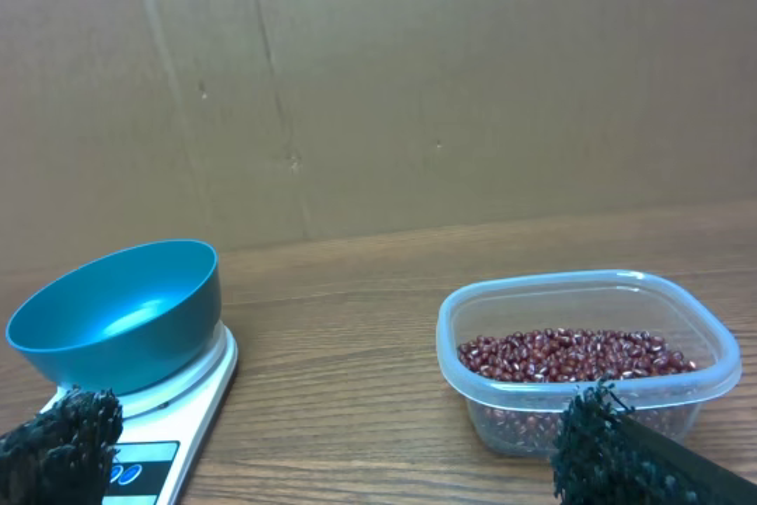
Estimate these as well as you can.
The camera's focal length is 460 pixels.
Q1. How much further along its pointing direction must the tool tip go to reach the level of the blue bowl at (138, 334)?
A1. ~0.188 metres

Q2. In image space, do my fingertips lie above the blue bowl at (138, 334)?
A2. No

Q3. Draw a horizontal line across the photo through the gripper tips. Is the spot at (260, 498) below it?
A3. Yes

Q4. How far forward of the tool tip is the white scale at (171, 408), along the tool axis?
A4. ~0.193 metres

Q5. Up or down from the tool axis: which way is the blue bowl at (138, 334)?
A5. Down

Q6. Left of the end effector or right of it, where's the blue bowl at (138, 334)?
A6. Left

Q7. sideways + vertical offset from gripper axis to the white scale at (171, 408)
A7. Left 0.133 metres, down 0.184 metres

